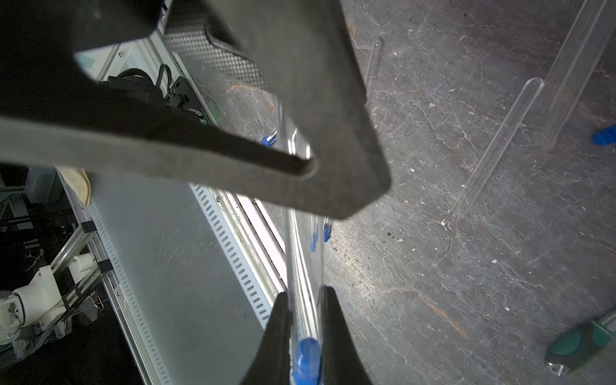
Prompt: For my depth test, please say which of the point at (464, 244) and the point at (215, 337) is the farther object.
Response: The point at (215, 337), by depth.

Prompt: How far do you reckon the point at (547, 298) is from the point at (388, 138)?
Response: Roughly 240 millimetres in a straight line.

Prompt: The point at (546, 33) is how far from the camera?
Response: It's about 220 millimetres away.

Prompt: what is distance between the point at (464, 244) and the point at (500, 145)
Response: approx 114 millimetres

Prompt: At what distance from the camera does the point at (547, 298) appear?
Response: About 237 millimetres.

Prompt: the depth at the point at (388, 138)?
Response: It's 287 millimetres away.

